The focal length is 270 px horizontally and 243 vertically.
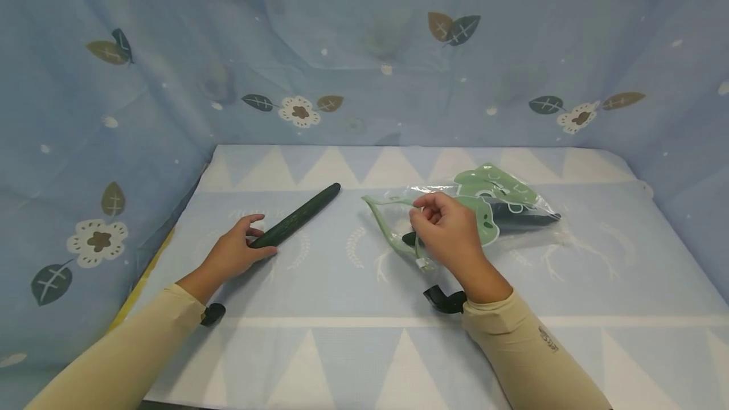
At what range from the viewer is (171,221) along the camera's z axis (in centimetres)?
58.6

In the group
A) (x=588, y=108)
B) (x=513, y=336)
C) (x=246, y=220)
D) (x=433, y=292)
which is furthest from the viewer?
(x=588, y=108)

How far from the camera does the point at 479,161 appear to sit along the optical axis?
626 millimetres

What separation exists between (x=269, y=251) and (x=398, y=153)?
1.289ft

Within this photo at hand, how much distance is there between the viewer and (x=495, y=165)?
607 millimetres

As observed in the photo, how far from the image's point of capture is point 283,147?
0.721 meters

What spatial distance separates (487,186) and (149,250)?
70.7 cm

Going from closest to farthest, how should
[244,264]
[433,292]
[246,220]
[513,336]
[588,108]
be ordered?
[513,336]
[433,292]
[244,264]
[246,220]
[588,108]

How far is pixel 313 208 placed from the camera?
57.4 centimetres

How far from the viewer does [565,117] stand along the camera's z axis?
0.588 meters

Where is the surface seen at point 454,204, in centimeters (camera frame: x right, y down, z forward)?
(11.4, -0.1, 35.1)

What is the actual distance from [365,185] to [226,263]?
0.332m

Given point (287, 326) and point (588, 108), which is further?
point (588, 108)

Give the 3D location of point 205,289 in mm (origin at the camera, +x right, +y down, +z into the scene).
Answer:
(-230, 132, 382)

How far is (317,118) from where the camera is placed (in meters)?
0.645

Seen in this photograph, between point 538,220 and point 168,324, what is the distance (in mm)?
620

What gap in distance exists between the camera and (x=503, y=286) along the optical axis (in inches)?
12.85

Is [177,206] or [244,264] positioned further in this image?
[177,206]

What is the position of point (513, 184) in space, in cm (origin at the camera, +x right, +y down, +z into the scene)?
(30.3, -4.8, 55.9)

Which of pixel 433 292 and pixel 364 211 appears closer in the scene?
pixel 433 292

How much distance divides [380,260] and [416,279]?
0.076 metres

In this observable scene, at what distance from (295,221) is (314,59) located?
35.2cm

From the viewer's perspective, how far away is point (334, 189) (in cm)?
59.8
